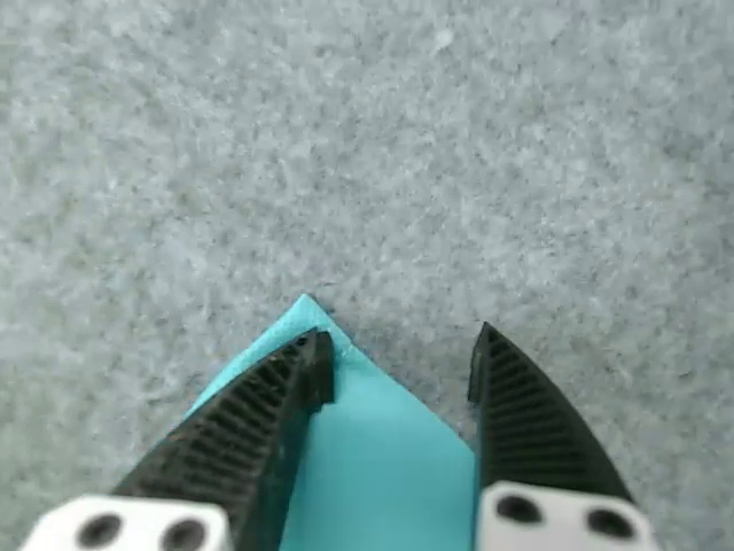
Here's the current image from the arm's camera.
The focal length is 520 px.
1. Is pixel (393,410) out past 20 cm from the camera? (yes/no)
no
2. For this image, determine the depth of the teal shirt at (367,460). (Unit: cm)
12.5 cm
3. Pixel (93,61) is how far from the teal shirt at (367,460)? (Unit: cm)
11.4 cm
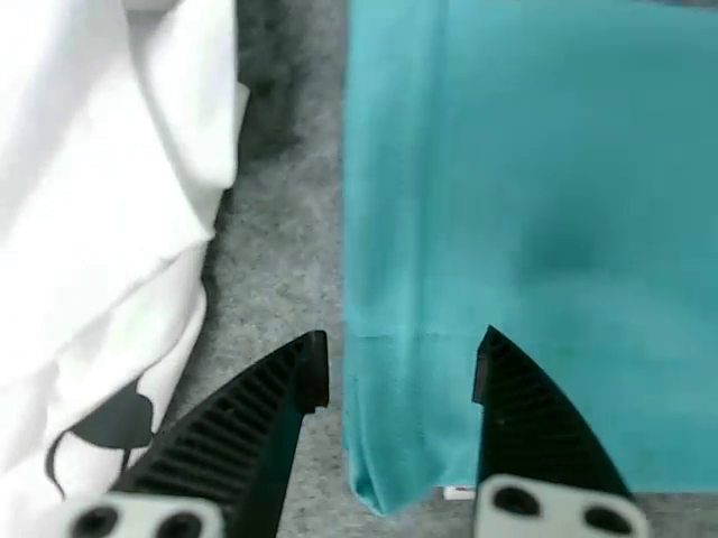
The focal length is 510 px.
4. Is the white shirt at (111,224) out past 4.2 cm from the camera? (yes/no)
yes
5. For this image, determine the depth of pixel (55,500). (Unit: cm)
13.7 cm
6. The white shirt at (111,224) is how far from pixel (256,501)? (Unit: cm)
5.8 cm
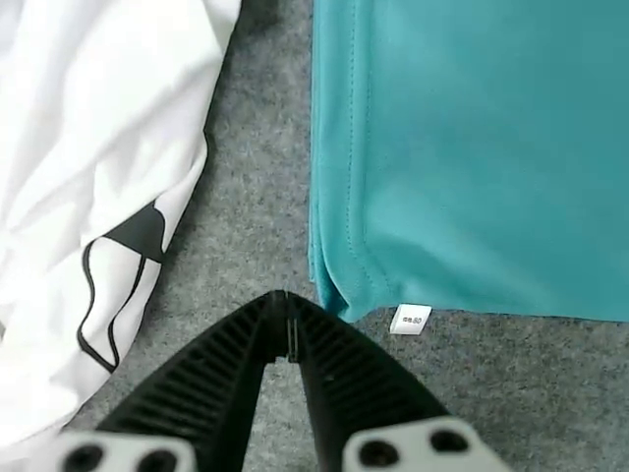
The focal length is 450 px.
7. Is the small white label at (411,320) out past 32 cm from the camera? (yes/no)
no
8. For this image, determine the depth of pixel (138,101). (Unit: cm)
13.6 cm
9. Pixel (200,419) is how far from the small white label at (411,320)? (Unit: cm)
13.2 cm
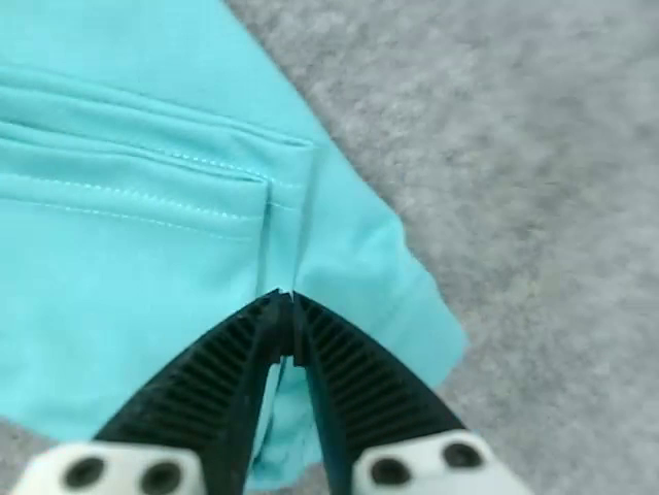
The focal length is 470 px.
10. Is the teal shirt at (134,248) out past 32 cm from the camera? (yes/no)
no
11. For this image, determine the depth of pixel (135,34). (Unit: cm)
11.8 cm
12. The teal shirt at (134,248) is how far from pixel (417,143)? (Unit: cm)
8.9 cm
